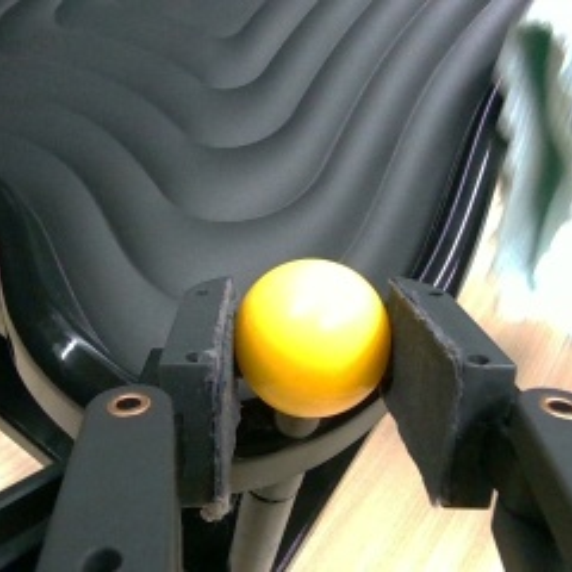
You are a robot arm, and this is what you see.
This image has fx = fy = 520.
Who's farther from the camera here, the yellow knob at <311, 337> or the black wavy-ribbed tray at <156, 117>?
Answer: black wavy-ribbed tray
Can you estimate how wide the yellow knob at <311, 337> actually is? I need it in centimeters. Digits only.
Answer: 3.0
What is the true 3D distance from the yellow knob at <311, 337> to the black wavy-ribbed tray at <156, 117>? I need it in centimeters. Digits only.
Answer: 12.3
